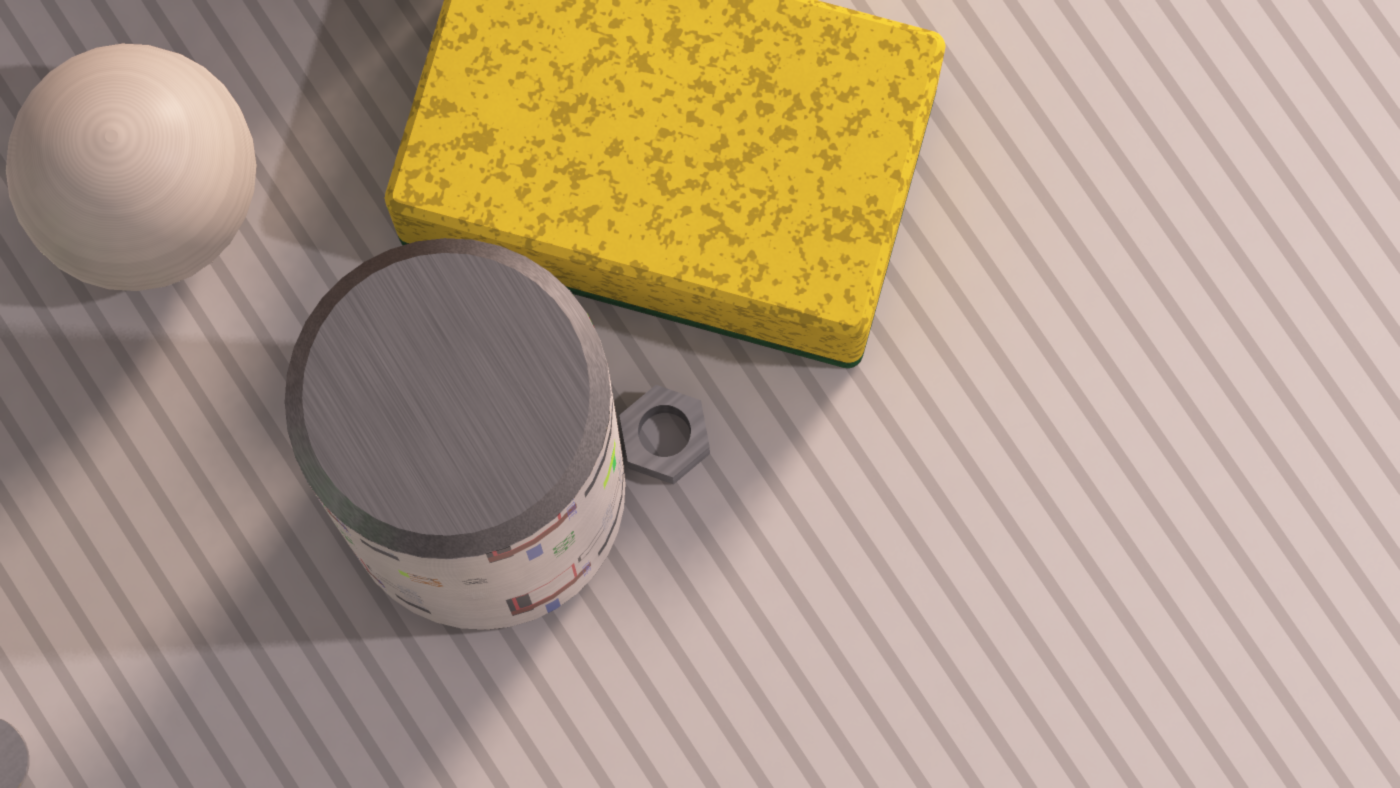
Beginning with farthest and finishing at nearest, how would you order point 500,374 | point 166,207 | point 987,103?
1. point 987,103
2. point 166,207
3. point 500,374

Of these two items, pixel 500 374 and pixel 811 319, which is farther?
pixel 811 319

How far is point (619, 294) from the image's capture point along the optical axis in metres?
0.86

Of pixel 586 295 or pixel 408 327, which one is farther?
pixel 586 295

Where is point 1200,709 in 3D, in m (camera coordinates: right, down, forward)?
(0.115, 0.073, 0.859)

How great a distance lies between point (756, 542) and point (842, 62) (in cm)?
11.3

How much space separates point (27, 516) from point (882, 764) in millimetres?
207

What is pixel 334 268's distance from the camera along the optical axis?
880 mm

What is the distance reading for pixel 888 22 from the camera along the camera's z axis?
0.85m

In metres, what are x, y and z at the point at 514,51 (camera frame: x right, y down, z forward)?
(-0.042, -0.078, 0.848)

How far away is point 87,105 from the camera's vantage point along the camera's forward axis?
2.725ft

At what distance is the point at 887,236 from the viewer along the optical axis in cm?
84.0

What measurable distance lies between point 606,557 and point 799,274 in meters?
0.08

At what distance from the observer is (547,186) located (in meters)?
0.84

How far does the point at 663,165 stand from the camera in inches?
33.19

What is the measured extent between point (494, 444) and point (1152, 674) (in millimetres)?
192

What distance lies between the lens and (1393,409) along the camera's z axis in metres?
0.87
